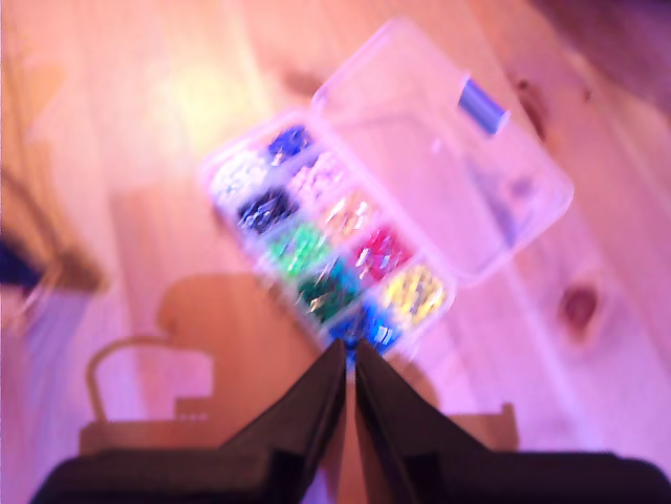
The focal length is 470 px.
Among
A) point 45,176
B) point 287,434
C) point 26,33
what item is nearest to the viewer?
point 287,434

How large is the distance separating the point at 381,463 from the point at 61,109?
0.843 ft

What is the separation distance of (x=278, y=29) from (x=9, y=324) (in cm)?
21.3

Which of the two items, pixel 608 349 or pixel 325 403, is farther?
pixel 608 349

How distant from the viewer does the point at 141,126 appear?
0.256 m

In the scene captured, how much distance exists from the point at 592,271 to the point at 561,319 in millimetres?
33

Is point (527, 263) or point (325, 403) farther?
point (527, 263)

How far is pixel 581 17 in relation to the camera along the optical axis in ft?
1.010

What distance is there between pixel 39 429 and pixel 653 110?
1.182ft

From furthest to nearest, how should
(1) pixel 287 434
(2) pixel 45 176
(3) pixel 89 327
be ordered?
1. (2) pixel 45 176
2. (3) pixel 89 327
3. (1) pixel 287 434

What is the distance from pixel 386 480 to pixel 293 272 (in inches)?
5.54

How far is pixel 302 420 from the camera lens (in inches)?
3.44

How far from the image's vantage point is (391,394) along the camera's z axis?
0.320ft

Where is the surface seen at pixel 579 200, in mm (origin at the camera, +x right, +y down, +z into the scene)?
(128, -30, 258)

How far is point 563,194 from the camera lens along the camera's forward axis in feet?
0.847

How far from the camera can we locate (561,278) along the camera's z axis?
24.0cm

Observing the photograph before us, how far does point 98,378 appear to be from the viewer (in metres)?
0.207

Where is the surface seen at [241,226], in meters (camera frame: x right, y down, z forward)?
(-0.049, -0.014, 0.229)

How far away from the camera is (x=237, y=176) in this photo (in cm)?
23.9

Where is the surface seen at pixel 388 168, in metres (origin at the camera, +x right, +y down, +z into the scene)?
(0.025, -0.047, 0.257)

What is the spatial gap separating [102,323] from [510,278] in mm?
195

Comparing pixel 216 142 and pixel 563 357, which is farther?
pixel 216 142

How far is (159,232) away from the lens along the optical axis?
0.235 metres
